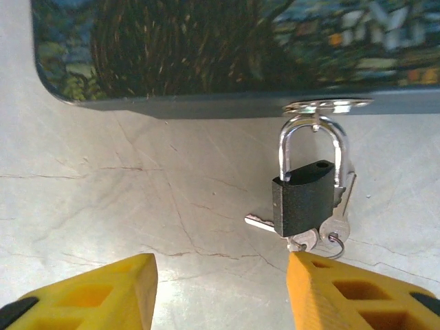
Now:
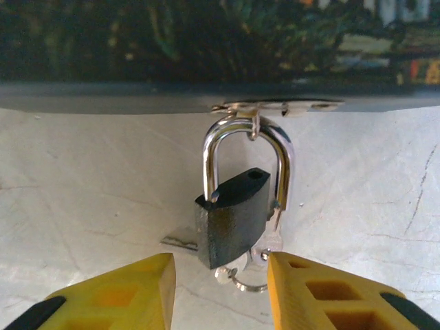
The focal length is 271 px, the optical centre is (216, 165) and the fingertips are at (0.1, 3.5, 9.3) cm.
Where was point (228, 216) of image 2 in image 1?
[297, 193]
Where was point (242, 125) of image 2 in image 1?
[306, 121]
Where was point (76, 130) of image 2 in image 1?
[190, 131]
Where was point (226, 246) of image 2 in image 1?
[295, 218]
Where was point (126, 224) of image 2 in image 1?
[220, 201]
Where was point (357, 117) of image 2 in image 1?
[425, 119]
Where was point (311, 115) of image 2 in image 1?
[376, 117]
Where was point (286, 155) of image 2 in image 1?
[342, 146]
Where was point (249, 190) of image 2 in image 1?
[315, 175]
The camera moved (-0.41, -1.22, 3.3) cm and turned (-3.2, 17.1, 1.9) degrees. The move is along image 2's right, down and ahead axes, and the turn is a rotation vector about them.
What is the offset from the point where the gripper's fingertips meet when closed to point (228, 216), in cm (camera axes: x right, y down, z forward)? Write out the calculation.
Same point in image 1: (297, 193)
Lens distortion: small
Corrected for the turn = (297, 193) rotated by (3.2, -17.1, -1.9) degrees = (214, 176)
Disparity in y = 176 − 216 = -40 px
Pixels from centre = 176 − 165 = 11 px
Depth = (focal length × move down − pixels from centre × move ahead) ÷ disparity = (271 × (-1.22) − 11 × 3.3) ÷ (-40) = (-330.62 − 36.3) ÷ (-40) = -366.92 ÷ (-40) = 9.2 cm
Right of the camera = (x − centre x) × depth ÷ focal length = (228 − 216) × 9.2 ÷ 271 = 0.4 cm
Down from the camera = (y − centre y) × depth ÷ focal length = (216 − 165) × 9.2 ÷ 271 = 1.7 cm
Offset = (right, down, depth) − fingertips = (0.4, 1.7, 9.2) − (0.1, 3.5, 9.3) = (0.3, -1.8, -0.1) cm
Between the fingers? maybe
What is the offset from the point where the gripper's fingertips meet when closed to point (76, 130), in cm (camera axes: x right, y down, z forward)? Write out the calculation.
Same point in image 1: (190, 131)
Lens distortion: small
Corrected for the turn = (190, 131) rotated by (3.2, -17.1, -1.9) degrees = (101, 114)
Disparity in x = 101 − 76 = 25 px
Pixels from centre = 101 − 216 = -115 px
Depth = (focal length × move right − pixels from centre × move ahead) ÷ disparity = (271 × (-0.41) − (-115) × 3.3) ÷ 25 = (-111.11 − (-379.5)) ÷ 25 = 268.39 ÷ 25 = 10.7 cm
Right of the camera = (x − centre x) × depth ÷ focal length = (76 − 216) × 10.7 ÷ 271 = -5.5 cm
Down from the camera = (y − centre y) × depth ÷ focal length = (130 − 165) × 10.7 ÷ 271 = -1.4 cm
Offset = (right, down, depth) − fingertips = (-5.5, -1.4, 10.7) − (0.1, 3.5, 9.3) = (-5.6, -4.9, 1.4) cm
Between the fingers? no
